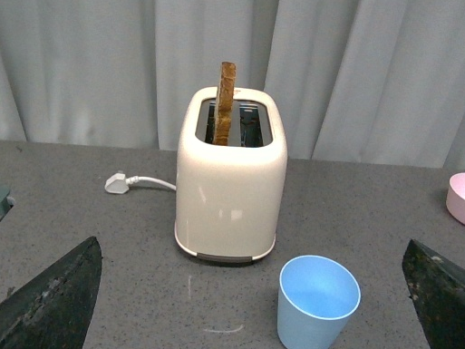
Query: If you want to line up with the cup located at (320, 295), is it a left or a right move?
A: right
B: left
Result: A
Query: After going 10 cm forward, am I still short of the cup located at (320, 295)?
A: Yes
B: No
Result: A
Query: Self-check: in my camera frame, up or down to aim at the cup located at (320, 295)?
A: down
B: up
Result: A
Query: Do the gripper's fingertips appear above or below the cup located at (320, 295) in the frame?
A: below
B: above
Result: B
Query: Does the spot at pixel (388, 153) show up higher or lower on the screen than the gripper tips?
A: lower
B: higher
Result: B
